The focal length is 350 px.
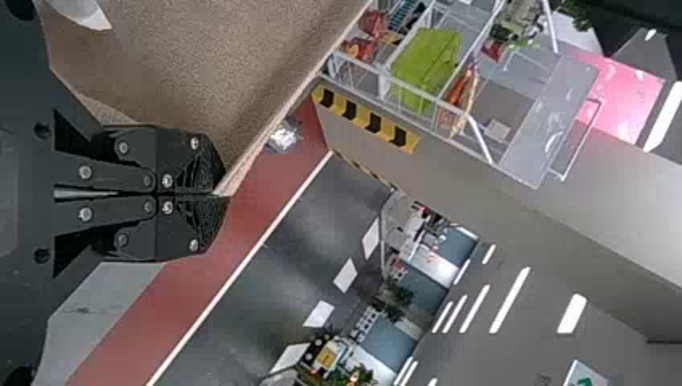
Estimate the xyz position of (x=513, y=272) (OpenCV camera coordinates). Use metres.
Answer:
(3.398, 1.646, 7.046)

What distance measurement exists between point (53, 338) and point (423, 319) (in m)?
13.11

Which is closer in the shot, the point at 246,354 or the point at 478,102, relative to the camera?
the point at 478,102

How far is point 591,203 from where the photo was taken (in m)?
1.91

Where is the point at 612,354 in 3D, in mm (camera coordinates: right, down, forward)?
(2009, 1234, 2617)

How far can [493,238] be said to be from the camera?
254.4 centimetres

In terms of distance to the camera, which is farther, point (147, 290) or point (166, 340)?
point (166, 340)

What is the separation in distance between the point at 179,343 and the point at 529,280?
5230 millimetres

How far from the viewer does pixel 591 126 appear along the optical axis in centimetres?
194.2

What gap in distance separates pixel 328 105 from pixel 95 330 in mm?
1863

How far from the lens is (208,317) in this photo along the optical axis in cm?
286.5

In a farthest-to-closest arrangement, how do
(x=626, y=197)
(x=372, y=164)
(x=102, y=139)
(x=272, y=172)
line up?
(x=372, y=164) → (x=272, y=172) → (x=626, y=197) → (x=102, y=139)

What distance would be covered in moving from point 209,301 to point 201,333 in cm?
39.3

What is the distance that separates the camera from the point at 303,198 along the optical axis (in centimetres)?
324.7

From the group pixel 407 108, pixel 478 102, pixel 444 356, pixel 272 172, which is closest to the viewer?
pixel 407 108

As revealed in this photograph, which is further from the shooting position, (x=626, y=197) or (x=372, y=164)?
(x=372, y=164)

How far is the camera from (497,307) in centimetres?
652.3

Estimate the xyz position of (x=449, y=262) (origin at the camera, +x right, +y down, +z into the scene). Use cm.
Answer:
(394.3, 273.1, 1332.2)

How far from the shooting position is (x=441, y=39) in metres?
1.55

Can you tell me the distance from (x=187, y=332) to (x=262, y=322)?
1.55 metres

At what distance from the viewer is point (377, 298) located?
45.239 ft

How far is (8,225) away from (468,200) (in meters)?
2.37

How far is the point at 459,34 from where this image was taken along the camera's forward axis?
1.56 metres
